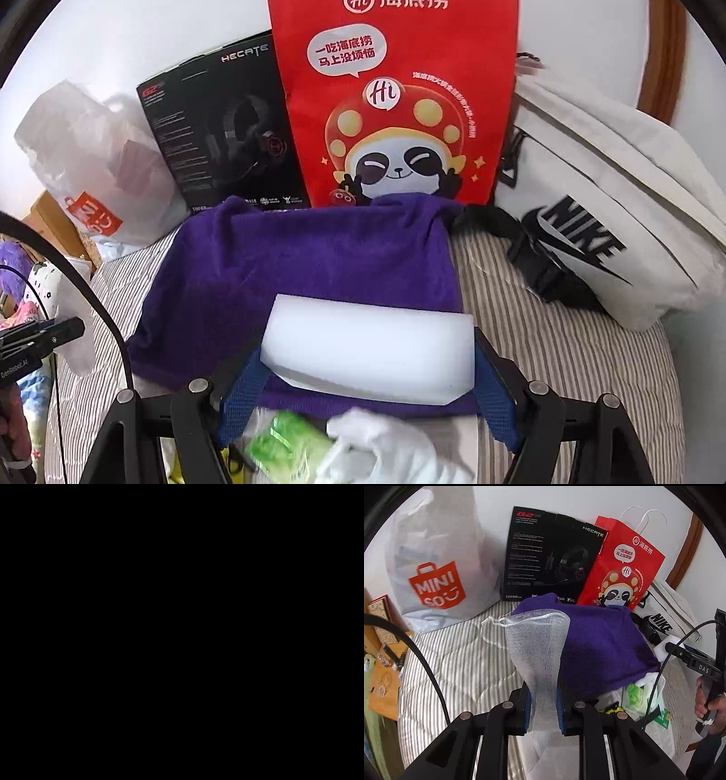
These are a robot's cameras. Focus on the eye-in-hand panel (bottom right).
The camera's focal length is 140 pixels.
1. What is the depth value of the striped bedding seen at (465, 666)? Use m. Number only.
0.217
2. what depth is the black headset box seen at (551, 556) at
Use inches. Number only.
10.2
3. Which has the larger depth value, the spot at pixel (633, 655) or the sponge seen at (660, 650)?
spot at pixel (633, 655)
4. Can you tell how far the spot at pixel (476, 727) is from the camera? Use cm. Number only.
6.4
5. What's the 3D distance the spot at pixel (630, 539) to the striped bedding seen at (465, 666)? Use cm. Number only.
46.1
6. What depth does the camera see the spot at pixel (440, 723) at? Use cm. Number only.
14.8
